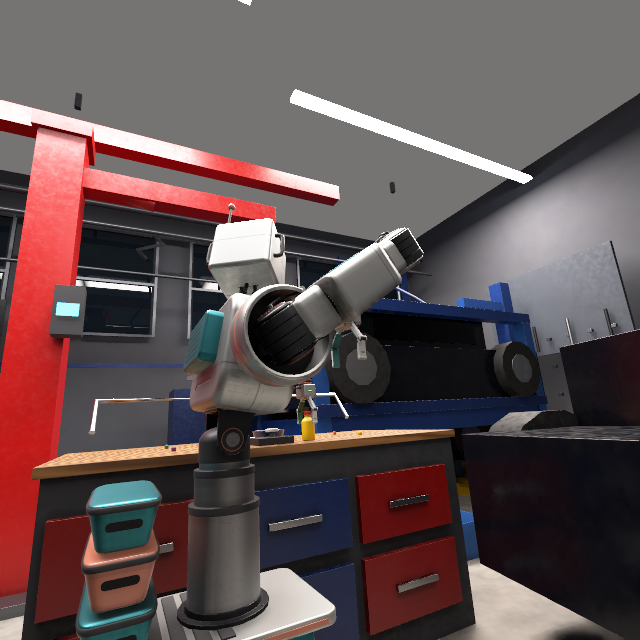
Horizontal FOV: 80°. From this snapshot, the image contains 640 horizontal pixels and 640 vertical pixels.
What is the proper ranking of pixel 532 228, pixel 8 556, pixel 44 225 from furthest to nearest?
pixel 532 228 → pixel 44 225 → pixel 8 556

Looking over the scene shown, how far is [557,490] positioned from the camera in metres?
1.306

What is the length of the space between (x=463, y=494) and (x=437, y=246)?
481.7 cm

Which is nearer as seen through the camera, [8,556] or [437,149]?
[8,556]

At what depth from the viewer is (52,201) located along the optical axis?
111.91 inches

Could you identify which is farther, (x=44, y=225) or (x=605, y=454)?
(x=44, y=225)

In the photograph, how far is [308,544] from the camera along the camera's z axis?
4.790 feet

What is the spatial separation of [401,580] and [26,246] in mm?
3113

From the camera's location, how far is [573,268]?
15.969 ft

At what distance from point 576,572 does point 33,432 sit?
2.948 metres

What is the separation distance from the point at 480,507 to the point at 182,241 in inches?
231.34

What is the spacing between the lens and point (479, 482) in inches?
66.59

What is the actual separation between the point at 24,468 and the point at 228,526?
2338 mm

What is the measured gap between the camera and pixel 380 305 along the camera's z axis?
3738 mm

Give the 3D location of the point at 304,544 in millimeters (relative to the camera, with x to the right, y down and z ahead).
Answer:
(-59, 859, 1453)

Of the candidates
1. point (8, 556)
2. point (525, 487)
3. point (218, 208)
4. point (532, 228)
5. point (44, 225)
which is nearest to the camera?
point (525, 487)

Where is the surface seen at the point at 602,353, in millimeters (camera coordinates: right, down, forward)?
(1320, 157, 1775)

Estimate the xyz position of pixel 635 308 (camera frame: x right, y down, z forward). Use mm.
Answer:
(3809, -139, 4586)

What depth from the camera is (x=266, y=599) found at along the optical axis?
846 millimetres

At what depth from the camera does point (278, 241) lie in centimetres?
110.5

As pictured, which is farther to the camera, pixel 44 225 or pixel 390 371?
pixel 390 371

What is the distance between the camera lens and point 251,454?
1463 millimetres

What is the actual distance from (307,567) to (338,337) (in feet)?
3.056
